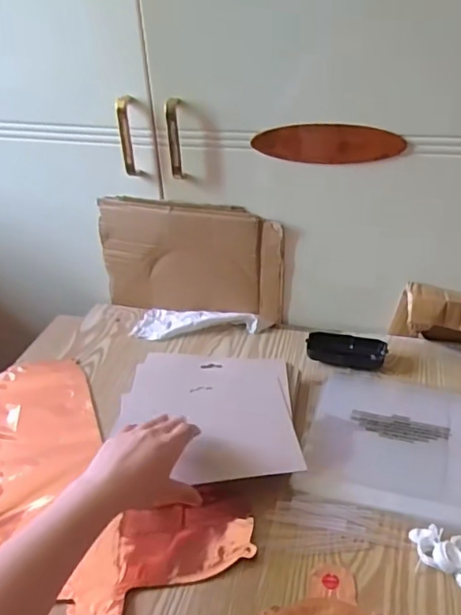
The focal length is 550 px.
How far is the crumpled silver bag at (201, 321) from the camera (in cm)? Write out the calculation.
Edge pixels: (133, 326), (260, 326)
Real span ≈ 19.0 cm
Span in pixels = 260 - 133 = 127 px
Distance from the camera = focal length × real span / span in pixels = 550 × 19.0 / 127 = 82.3 cm
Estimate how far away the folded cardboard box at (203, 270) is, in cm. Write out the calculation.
Edge pixels: (102, 251), (285, 267)
Real span ≈ 27.4 cm
Span in pixels = √((285 - 102)² + (267 - 251)²) = 184 px
Distance from the camera = focal length × real span / span in pixels = 550 × 27.4 / 184 = 81.9 cm
